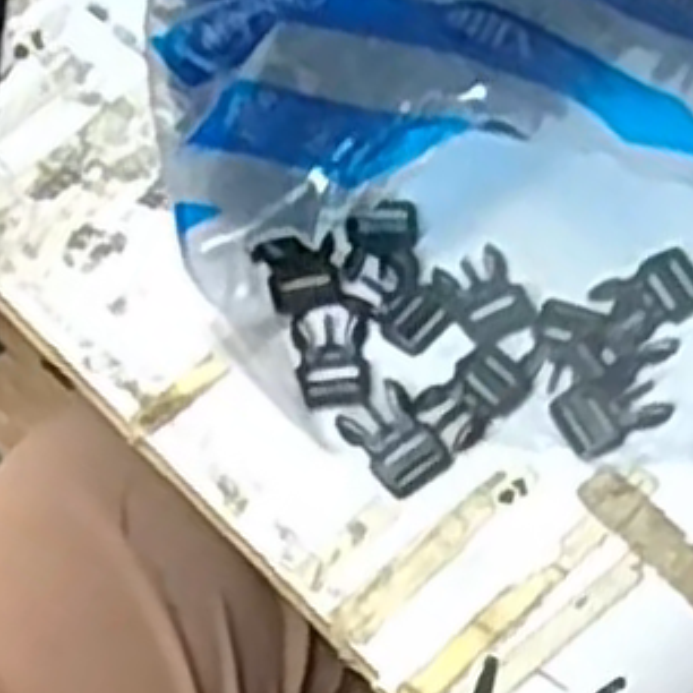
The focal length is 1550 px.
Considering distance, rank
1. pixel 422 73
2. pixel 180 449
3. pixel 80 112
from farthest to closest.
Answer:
pixel 80 112 → pixel 180 449 → pixel 422 73

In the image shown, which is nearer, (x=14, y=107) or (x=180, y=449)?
(x=180, y=449)

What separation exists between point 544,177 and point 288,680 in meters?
0.238

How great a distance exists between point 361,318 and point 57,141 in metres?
0.119

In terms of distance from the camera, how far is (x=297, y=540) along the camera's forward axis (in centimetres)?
44.5

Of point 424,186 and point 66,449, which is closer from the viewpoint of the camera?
point 424,186

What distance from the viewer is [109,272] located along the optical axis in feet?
1.613

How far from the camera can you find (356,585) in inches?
17.25

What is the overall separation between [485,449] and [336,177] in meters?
0.096

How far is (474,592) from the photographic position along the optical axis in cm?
43.4

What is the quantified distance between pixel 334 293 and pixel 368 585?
94 mm

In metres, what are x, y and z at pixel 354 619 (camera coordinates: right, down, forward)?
(0.002, 0.077, 0.433)

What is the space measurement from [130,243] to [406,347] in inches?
3.74

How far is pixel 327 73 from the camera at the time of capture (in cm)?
40.9

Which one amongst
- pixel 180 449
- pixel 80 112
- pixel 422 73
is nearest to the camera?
pixel 422 73

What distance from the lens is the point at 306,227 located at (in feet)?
1.343

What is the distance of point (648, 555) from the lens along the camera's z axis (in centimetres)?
43.4

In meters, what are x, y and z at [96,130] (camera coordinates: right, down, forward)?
(-0.080, -0.069, 0.517)

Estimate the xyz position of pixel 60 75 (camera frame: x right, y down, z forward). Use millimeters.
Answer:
(-93, -88, 527)

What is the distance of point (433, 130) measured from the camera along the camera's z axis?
15.46 inches

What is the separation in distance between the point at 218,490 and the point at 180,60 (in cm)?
12.5

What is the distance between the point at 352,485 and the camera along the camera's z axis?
45.1 centimetres

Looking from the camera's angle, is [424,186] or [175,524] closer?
[424,186]
